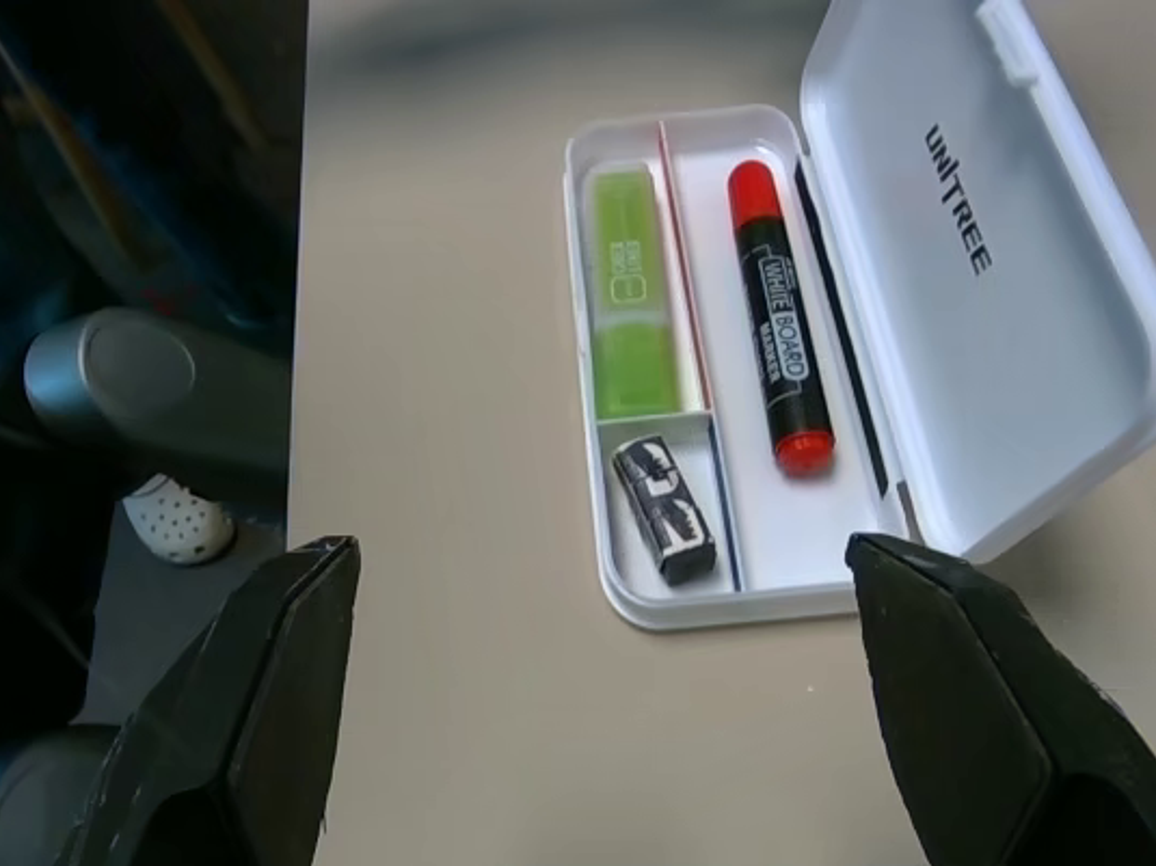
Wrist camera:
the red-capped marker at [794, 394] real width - 0.016 meters
